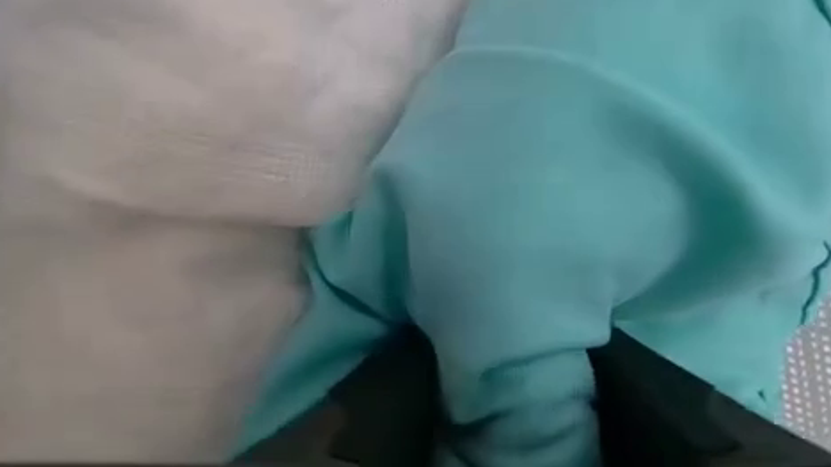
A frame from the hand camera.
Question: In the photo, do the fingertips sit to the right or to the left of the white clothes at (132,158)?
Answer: Right

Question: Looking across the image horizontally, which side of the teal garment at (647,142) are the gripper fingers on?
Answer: Left

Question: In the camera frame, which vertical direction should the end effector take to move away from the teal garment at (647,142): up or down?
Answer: Down

